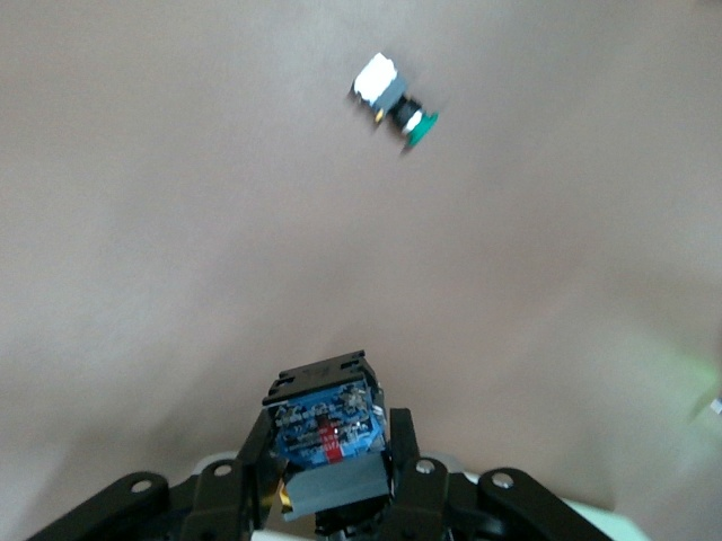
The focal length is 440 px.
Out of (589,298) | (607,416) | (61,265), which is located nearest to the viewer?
(61,265)

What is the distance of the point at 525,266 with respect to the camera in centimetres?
47.2

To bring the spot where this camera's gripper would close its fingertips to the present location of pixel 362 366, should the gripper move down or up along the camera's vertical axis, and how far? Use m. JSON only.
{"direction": "up", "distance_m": 0.028}

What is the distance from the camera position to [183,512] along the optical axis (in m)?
0.107

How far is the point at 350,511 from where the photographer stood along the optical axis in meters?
0.138

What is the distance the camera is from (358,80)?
38.2 centimetres

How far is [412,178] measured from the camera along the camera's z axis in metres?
0.432

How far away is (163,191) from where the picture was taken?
40.3cm

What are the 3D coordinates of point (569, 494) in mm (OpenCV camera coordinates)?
(267, 288, 561)

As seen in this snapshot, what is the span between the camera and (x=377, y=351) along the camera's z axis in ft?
1.553

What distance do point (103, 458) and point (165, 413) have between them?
8.4 centimetres

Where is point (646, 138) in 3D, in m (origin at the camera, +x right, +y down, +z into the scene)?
(0.298, -0.141, 0.454)

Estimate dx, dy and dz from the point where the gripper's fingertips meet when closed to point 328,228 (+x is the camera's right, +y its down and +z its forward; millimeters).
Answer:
(-24, -103, 269)

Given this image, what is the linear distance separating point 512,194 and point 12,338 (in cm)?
51.4

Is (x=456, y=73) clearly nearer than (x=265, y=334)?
Yes

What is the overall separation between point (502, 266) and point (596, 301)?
0.413 ft

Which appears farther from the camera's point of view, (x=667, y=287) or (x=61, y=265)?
(x=667, y=287)

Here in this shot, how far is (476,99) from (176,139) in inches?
11.19

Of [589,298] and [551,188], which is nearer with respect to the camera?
[551,188]

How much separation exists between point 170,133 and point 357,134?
169 millimetres

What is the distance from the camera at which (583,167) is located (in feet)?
1.486

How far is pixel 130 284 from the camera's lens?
0.420 metres

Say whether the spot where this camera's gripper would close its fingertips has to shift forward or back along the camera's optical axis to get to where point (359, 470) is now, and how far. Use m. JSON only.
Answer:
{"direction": "back", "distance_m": 0.030}

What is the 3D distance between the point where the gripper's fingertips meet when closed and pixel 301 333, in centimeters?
29.8

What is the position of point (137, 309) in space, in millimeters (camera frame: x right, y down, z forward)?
(-223, 37, 427)

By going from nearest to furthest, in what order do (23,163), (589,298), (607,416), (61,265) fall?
(23,163) < (61,265) < (589,298) < (607,416)

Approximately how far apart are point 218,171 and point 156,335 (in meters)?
0.176
